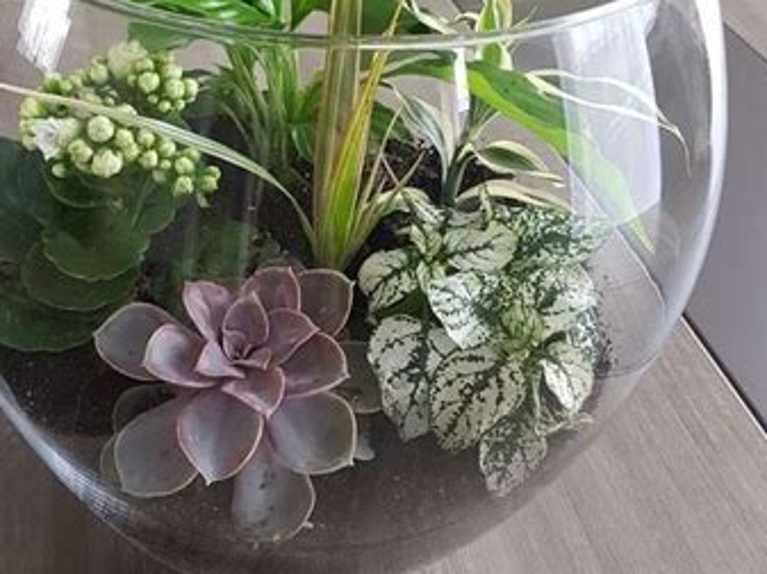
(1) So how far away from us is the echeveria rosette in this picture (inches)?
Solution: 25.1 inches
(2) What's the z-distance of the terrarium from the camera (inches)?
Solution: 25.5 inches
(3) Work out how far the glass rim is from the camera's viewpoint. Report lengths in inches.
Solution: 23.0 inches
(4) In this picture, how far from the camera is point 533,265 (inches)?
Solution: 25.9 inches
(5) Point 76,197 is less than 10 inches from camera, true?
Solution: No
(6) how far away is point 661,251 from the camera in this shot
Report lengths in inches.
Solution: 28.1 inches
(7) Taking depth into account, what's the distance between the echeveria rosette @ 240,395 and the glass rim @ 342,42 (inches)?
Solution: 5.1 inches
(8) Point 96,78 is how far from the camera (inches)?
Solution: 25.7 inches
